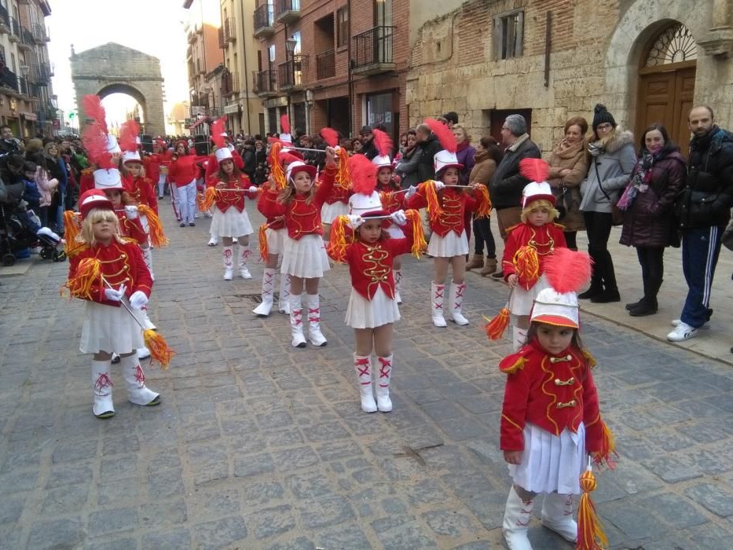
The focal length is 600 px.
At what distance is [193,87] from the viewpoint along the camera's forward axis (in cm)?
6580

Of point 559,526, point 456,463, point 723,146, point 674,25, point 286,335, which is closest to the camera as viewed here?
point 559,526

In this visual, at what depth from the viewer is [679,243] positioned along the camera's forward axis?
19.9 feet

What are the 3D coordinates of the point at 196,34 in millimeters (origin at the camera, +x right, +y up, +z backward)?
(-16285, 23037, -57825)

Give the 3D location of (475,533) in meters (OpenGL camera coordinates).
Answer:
(0.56, -1.32, -3.08)

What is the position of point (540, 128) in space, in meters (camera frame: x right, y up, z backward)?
(3.70, 3.12, -12.81)

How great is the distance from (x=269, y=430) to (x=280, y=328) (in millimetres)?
2405

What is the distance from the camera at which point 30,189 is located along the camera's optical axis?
34.0 feet

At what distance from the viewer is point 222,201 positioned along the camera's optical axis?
8.44 m

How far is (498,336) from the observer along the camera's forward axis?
4.04m

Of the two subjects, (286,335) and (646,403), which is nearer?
(646,403)

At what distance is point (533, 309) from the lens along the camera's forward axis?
277cm

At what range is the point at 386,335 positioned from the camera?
14.9ft

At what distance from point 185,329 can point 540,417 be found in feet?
15.4

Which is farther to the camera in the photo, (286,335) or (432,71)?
(432,71)

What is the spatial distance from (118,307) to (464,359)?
298 centimetres

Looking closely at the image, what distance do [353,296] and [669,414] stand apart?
95.7 inches

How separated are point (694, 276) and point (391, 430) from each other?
136 inches

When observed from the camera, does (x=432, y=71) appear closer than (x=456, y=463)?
No

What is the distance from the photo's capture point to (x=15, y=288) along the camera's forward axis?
853cm

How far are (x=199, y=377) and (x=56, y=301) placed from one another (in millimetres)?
3692

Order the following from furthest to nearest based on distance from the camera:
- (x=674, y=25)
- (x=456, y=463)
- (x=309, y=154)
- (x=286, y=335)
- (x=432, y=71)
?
1. (x=432, y=71)
2. (x=309, y=154)
3. (x=674, y=25)
4. (x=286, y=335)
5. (x=456, y=463)

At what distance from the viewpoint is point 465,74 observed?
15.5 meters
